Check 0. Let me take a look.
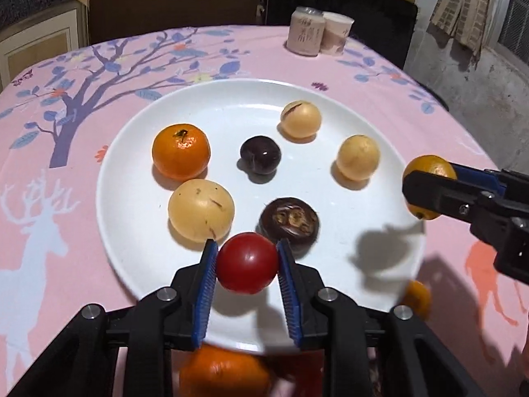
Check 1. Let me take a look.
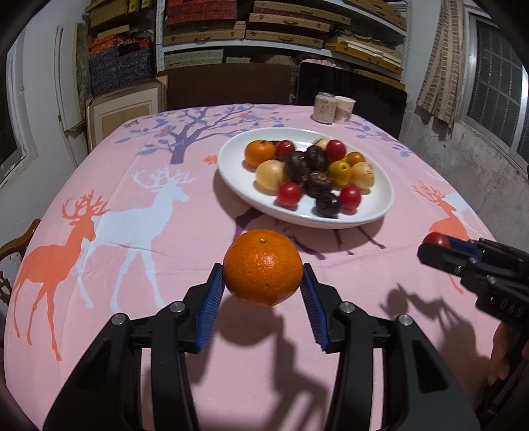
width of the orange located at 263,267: 1.7 inches.
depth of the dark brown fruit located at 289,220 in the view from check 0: 6.3 inches.
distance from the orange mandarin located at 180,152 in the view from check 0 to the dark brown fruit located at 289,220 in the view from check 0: 3.5 inches.
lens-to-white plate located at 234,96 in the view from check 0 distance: 10.2 inches.
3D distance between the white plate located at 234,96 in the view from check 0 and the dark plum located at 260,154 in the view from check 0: 3.9 inches.
